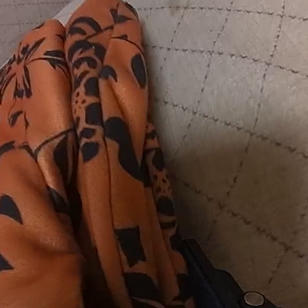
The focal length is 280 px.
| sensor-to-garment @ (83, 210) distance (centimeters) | 9.4 |
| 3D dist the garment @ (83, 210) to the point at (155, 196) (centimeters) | 3.2 |
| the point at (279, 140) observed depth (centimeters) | 11.2 |
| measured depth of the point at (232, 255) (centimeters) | 10.9 |
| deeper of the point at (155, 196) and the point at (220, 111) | point at (220, 111) |
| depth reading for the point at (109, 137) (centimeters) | 9.9 |
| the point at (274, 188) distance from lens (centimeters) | 10.8 |
